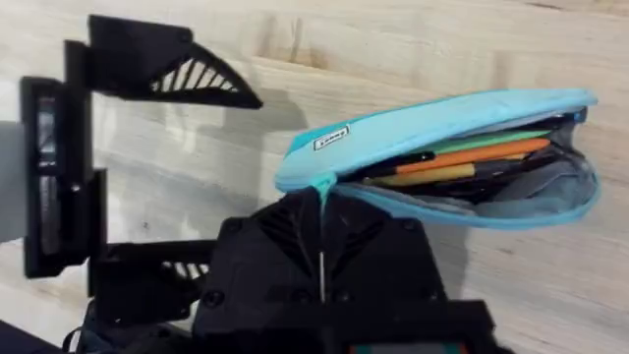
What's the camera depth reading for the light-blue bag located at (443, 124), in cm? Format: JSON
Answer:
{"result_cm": 23.3}
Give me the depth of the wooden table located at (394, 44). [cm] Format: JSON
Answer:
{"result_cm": 33.4}
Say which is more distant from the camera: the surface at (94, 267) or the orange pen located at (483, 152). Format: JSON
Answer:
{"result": "orange pen located at (483, 152)"}
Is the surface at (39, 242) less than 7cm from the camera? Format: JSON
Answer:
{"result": false}
